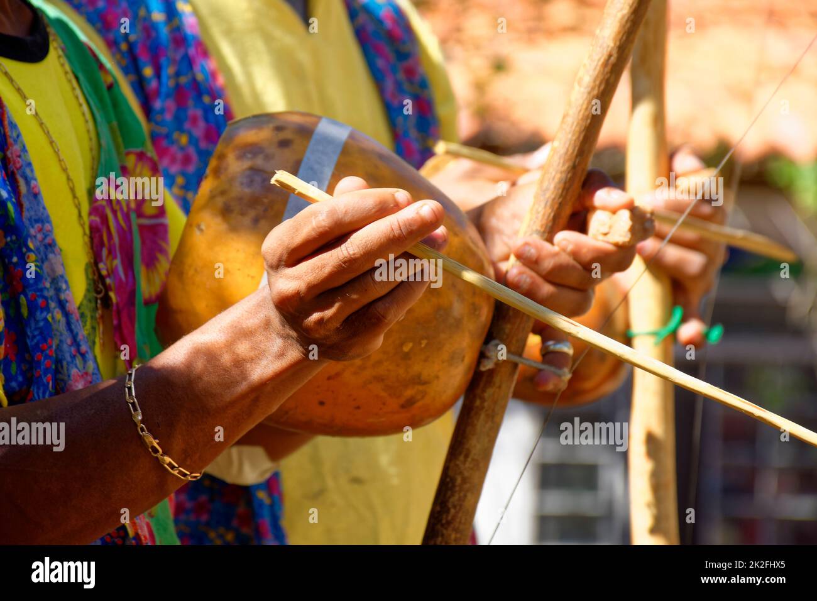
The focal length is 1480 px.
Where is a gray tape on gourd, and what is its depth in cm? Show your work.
Location: (317, 163)
Edge pixels: (260, 287), (338, 122)
Apparent span = √((338 − 260)² + (287 − 122)²) = 183 px
Actual span ≈ 11.0 cm
Depth = focal length × actual span / apparent span = 1480 × 11.0 / 183 = 89.0 cm
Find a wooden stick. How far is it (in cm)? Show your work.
Location: (659, 216)
Edge pixels: (437, 147), (797, 255)
Apparent span = √((797 − 437)² + (255 − 147)²) = 376 px
Actual span ≈ 28.2 cm
Depth = focal length × actual span / apparent span = 1480 × 28.2 / 376 = 111.0 cm
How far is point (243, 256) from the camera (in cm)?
87.5
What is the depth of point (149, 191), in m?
0.986
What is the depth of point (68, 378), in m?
0.863
